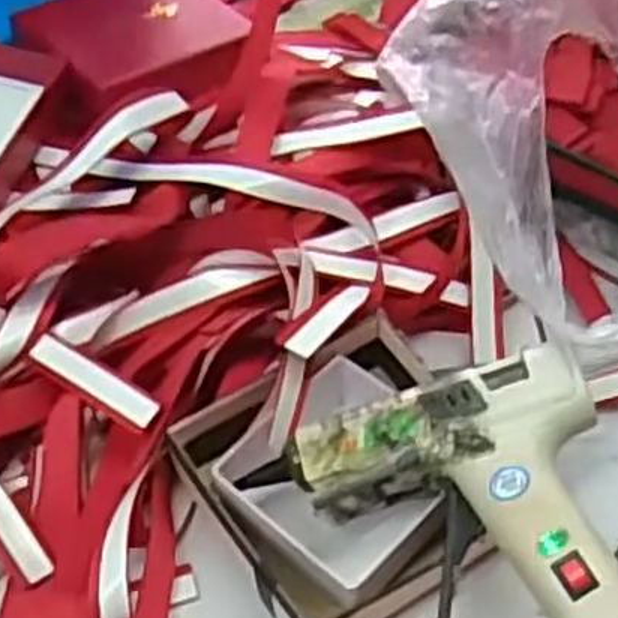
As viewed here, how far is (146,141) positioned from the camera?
489 millimetres

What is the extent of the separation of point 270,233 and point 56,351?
103 mm

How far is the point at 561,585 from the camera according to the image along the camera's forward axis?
13.15 inches

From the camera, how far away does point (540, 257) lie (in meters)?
0.386

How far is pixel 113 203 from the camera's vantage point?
47.0 centimetres

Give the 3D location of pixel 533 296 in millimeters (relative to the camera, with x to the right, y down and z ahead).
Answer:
(82, -5, 384)

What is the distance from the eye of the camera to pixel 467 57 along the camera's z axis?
43.5 centimetres

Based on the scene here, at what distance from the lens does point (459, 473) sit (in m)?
0.368

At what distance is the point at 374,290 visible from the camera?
434 millimetres

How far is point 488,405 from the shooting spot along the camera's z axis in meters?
0.375

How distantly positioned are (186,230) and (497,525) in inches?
7.56

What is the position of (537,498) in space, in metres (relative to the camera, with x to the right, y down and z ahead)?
(0.078, 0.065, 0.351)

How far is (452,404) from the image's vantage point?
0.379 meters

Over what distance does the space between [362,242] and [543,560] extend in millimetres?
171

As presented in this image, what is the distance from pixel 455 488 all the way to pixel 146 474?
11.9 cm

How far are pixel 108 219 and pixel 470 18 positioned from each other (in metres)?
0.169

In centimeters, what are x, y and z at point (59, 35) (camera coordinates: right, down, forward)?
(-12.0, -13.1, 56.6)
